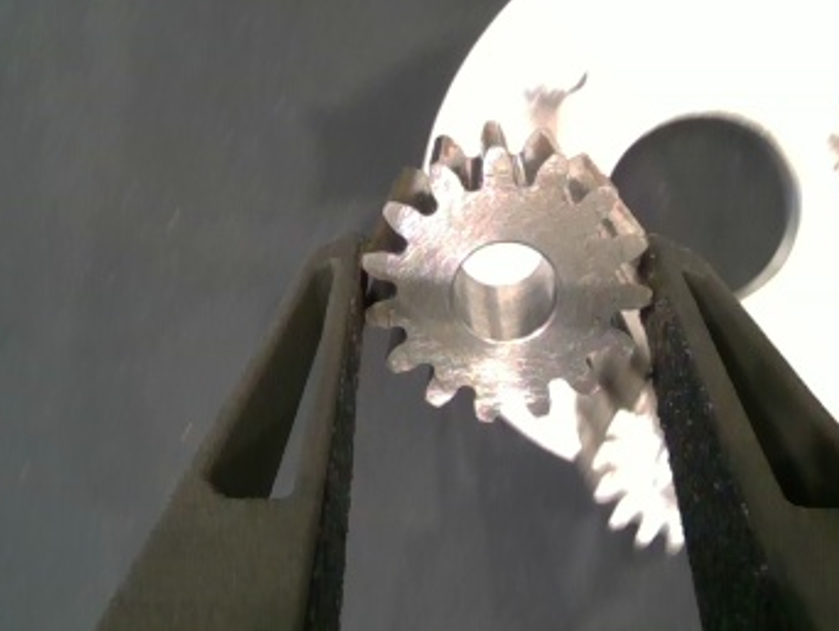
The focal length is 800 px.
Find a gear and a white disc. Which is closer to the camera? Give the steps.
Gear: at (509, 251), depth ~ 11.4 cm
White disc: at (720, 13), depth ~ 18.3 cm
Depths: 11.4 < 18.3
Closer: gear
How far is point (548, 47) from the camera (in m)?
0.186
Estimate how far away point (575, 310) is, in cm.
11.4
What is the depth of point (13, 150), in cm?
19.2
